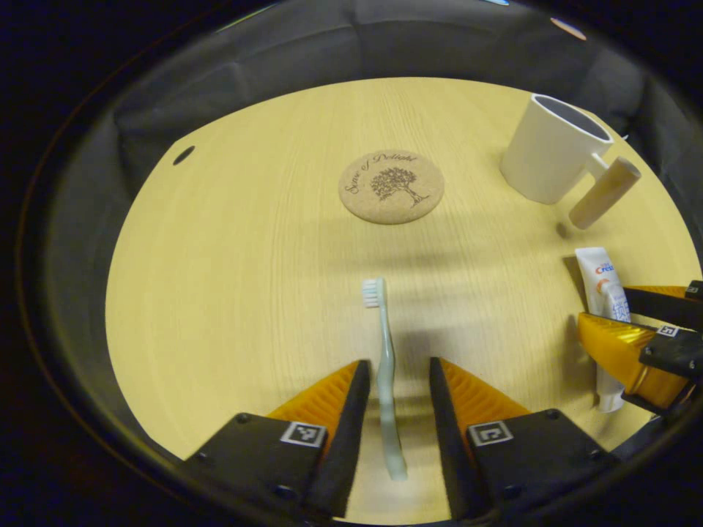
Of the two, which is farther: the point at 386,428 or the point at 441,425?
the point at 386,428

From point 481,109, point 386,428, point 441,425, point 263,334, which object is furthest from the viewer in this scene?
point 481,109

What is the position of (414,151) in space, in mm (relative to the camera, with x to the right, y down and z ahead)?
(58, -128, 202)

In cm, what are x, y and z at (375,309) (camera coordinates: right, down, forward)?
(1.6, 3.7, 15.7)

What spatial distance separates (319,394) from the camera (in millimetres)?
104

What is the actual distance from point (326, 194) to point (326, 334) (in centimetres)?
13.4

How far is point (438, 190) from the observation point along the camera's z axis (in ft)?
0.580

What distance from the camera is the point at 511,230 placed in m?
0.154

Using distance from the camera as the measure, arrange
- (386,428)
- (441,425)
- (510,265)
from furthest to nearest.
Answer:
(510,265) → (386,428) → (441,425)

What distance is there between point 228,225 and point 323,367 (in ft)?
0.583

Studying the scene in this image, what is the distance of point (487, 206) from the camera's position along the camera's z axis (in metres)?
0.166

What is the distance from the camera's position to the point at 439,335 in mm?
141

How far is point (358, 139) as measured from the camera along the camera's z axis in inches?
8.78

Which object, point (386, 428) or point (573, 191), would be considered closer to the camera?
point (386, 428)

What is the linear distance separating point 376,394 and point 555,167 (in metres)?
0.234

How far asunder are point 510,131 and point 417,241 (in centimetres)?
22.6

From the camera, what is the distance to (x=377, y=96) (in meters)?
0.261

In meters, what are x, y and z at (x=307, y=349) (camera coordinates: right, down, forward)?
(-0.034, 0.070, 0.156)

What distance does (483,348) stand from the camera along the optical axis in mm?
130

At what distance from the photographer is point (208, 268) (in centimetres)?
20.0

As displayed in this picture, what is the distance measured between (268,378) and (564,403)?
0.245 m

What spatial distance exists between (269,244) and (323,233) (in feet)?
0.163

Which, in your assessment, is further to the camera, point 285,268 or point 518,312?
point 285,268
